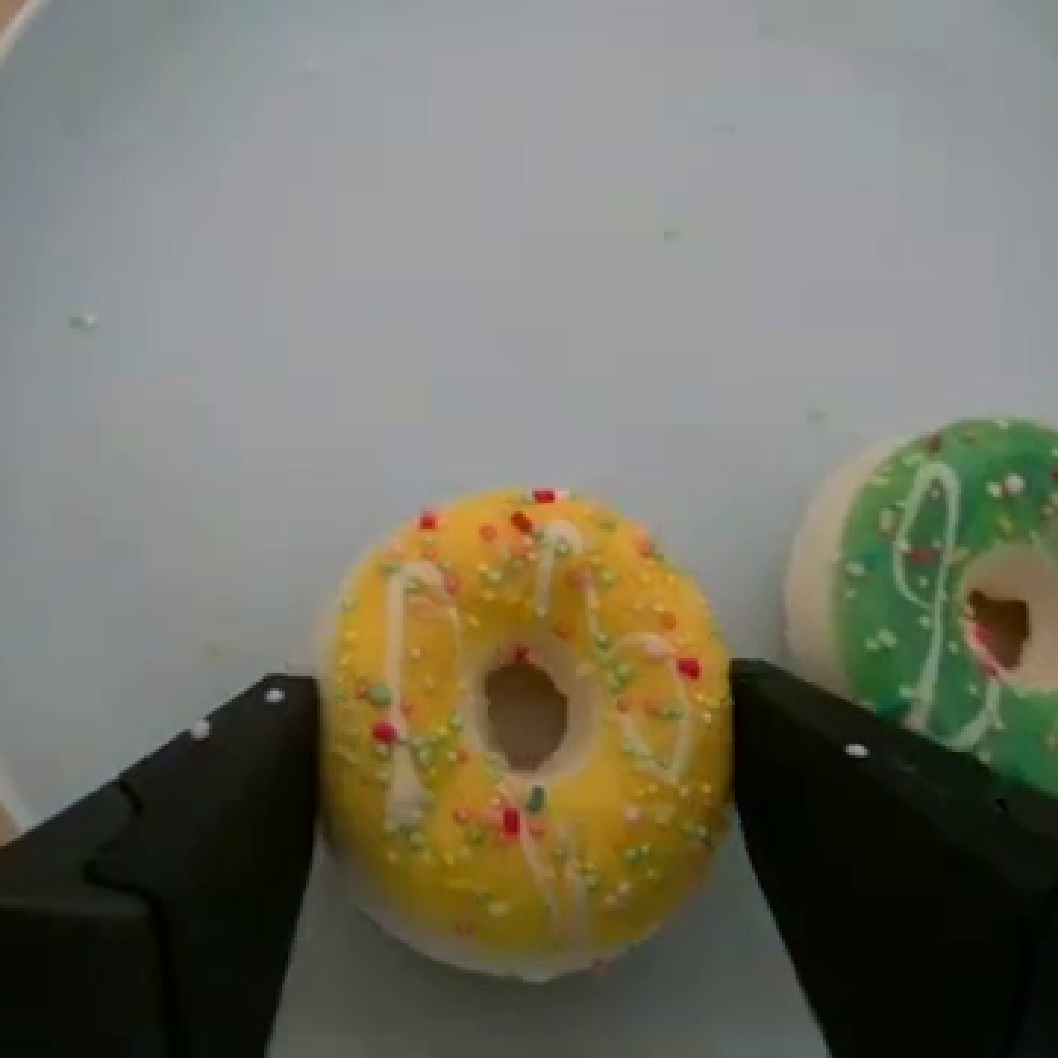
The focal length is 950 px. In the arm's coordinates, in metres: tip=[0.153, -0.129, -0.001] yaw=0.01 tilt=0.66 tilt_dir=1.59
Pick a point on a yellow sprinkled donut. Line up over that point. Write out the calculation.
Yellow sprinkled donut: pixel (524, 733)
Spot straight below the gripper: (527, 700)
Error right in the picture ≈ -0.001 m
Error up in the picture ≈ -0.004 m
Picture right, in the arm's axes = (cos(yaw), sin(yaw)) = (cos(0.01), sin(0.01)) = (1.000, 0.010)
Picture up, in the arm's axes = (-sin(yaw), cos(yaw)) = (-0.010, 1.000)
Move = error right × picture right + error up × picture up = -0.001 × (1.000, 0.010) + (-0.004) × (-0.010, 1.000) = (-0.001, -0.004) m
New position = tip + move = (0.153, -0.129) + (-0.001, -0.004) = (0.152, -0.133) m
Length of the move = √((-0.001)² + (-0.004)²) = 0.004 m
Lined up already (within 0.02 m)? 0.004 < 0.02, so yes
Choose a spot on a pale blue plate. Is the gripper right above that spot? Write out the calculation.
Pale blue plate: pixel (668, 204)
Spot straight below the gripper: (527, 700)
Error right in the picture ≈ 0.022 m
Error up in the picture ≈ 0.068 m
Picture right, in the arm's axes = (cos(yaw), sin(yaw)) = (cos(0.01), sin(0.01)) = (1.000, 0.010)
Picture up, in the arm's axes = (-sin(yaw), cos(yaw)) = (-0.010, 1.000)
Move = error right × picture right + error up × picture up = 0.022 × (1.000, 0.010) + 0.068 × (-0.010, 1.000) = (0.021, 0.068) m
New position = tip + move = (0.153, -0.129) + (0.021, 0.068) = (0.174, -0.061) m
Length of the move = √(0.021² + 0.068²) = 0.071 m
Lined up (within 0.02 m)? 0.071 ≥ 0.02, so no
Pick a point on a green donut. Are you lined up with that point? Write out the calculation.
Green donut: pixel (1012, 612)
Spot straight below the gripper: (527, 700)
Error right in the picture ≈ 0.058 m
Error up in the picture ≈ 0.010 m
Picture right, in the arm's axes = (cos(yaw), sin(yaw)) = (cos(0.01), sin(0.01)) = (1.000, 0.010)
Picture up, in the arm's axes = (-sin(yaw), cos(yaw)) = (-0.010, 1.000)
Move = error right × picture right + error up × picture up = 0.058 × (1.000, 0.010) + 0.010 × (-0.010, 1.000) = (0.058, 0.011) m
New position = tip + move = (0.153, -0.129) + (0.058, 0.011) = (0.211, -0.118) m
Length of the move = √(0.058² + 0.011²) = 0.059 m
Lined up (within 0.02 m)? 0.059 ≥ 0.02, so no
